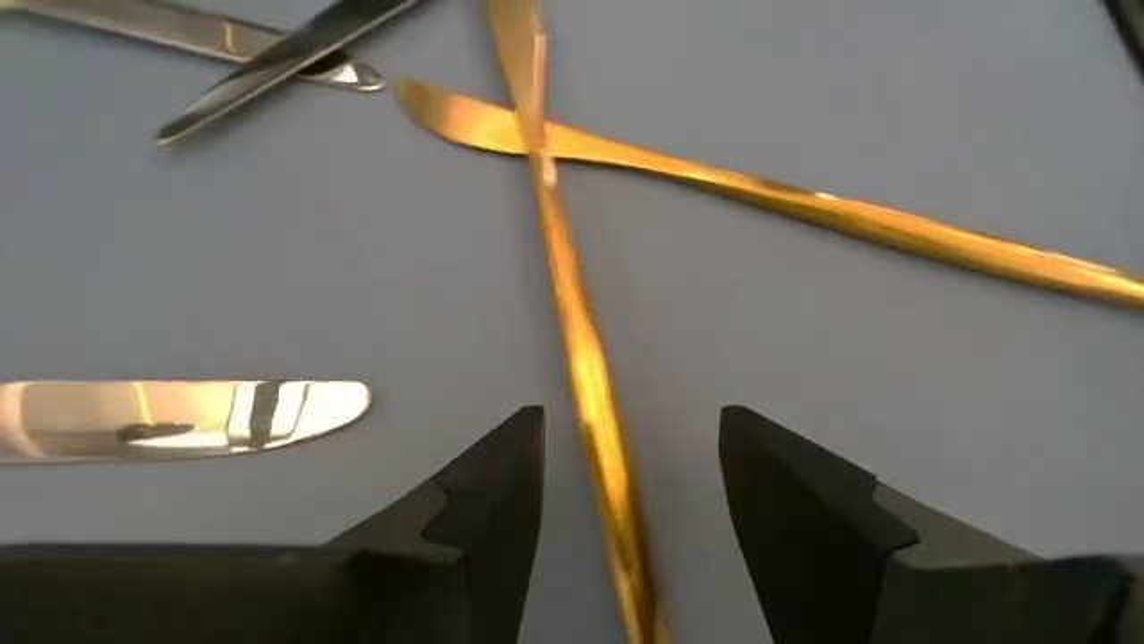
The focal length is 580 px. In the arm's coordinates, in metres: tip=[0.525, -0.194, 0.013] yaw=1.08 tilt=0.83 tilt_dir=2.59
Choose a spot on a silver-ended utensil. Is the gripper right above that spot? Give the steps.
Silver-ended utensil: pixel (68, 419)
Going straight down, the gripper lands at: (623, 445)
Offset right in the picture ≈ -0.113 m
Offset up in the picture ≈ 0.004 m
Picture right, in the arm's axes = (cos(yaw), sin(yaw)) = (cos(1.08), sin(1.08)) = (0.471, 0.882)
Picture up, in the arm's axes = (-sin(yaw), cos(yaw)) = (-0.882, 0.471)
Move = offset right × picture right + offset up × picture up = -0.113 × (0.471, 0.882) + 0.004 × (-0.882, 0.471) = (-0.057, -0.098) m
Target = tip + move = (0.525, -0.194) + (-0.057, -0.098) = (0.468, -0.292) m
Distance to move = √((-0.057)² + (-0.098)²) = 0.113 m
Lined up (within 0.02 m)? 0.113 ≥ 0.02, so no
